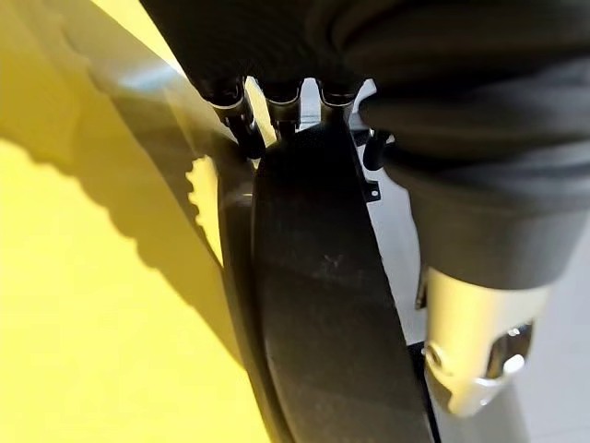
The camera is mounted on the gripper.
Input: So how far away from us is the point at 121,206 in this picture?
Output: Maybe 9.7 centimeters.
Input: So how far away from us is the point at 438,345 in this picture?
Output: Maybe 8.3 centimeters.
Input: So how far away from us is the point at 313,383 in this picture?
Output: Maybe 11.0 centimeters.
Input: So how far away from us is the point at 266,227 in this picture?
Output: Maybe 13.1 centimeters.
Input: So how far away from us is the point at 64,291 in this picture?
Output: Maybe 7.6 centimeters.
